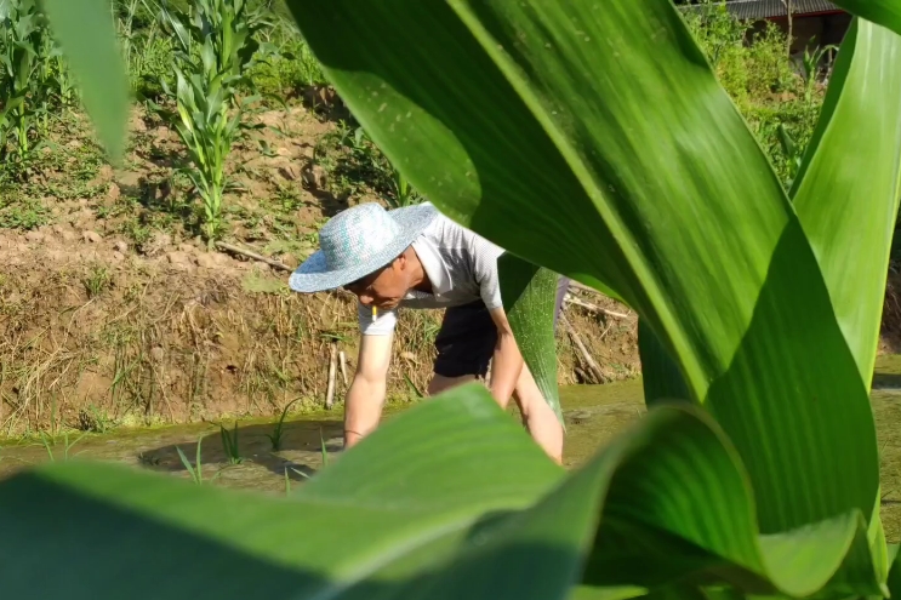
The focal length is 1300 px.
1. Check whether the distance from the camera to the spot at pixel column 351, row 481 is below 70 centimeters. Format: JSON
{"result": false}
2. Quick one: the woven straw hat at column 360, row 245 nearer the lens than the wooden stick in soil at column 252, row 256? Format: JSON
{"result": true}
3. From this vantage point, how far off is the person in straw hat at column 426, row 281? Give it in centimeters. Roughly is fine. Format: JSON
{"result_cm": 314}
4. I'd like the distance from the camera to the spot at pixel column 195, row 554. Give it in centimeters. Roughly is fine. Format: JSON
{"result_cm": 116}
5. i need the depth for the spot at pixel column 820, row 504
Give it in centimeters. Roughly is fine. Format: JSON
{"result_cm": 139}
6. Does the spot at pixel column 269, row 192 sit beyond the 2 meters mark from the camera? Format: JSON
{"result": true}
